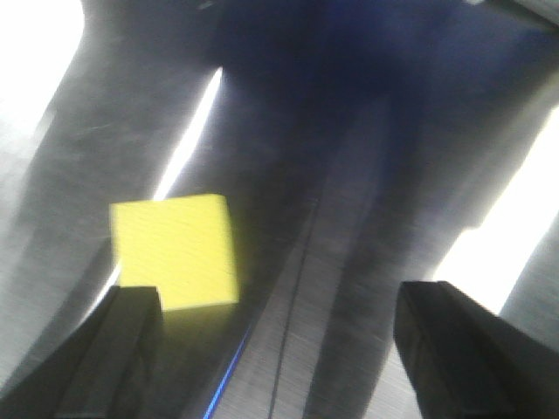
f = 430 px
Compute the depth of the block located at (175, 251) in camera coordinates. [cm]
About 24 centimeters
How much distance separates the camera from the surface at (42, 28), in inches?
About 13 inches
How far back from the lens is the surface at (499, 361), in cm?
About 8 centimeters
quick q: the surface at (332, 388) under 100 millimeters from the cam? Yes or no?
No
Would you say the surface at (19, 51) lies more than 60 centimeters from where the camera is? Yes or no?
No
